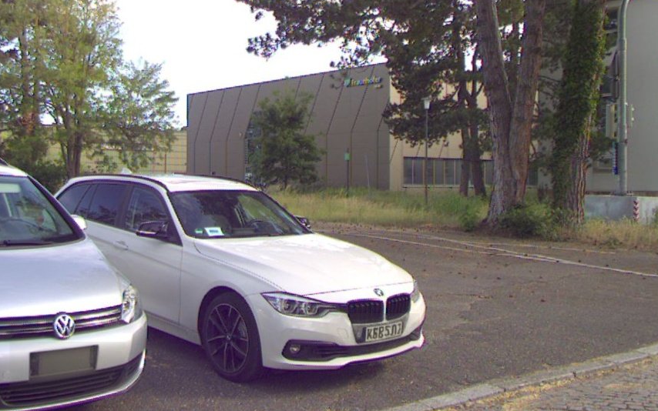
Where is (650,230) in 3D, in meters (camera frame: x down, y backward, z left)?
(0.47, -17.73, -6.59)

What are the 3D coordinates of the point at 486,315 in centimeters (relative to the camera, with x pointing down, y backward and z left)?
(110, -863, -160)

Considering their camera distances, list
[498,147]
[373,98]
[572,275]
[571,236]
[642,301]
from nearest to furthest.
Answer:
[642,301] < [572,275] < [571,236] < [498,147] < [373,98]

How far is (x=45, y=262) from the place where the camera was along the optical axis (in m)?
4.58

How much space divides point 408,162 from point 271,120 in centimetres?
3355

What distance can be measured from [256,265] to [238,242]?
0.44 meters

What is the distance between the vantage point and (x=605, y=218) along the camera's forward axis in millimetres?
20015

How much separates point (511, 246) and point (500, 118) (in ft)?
16.0

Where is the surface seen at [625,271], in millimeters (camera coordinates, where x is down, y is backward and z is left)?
(936, -12782, -4383)

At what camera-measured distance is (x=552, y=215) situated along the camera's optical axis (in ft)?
64.6

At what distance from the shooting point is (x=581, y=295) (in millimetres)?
10282

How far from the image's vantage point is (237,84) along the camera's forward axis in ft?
234

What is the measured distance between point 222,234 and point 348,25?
372 inches

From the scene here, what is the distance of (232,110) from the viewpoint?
72099mm

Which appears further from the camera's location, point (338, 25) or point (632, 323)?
point (338, 25)

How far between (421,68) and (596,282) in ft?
112

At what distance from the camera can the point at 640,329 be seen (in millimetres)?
8620

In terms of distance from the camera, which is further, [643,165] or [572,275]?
[643,165]

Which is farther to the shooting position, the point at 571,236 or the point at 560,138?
the point at 560,138

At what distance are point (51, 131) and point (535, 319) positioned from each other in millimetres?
35831

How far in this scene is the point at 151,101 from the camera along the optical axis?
1646 inches

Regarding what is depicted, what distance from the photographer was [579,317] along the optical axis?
29.2ft

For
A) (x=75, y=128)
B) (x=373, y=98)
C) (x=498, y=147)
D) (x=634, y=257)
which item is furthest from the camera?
(x=373, y=98)
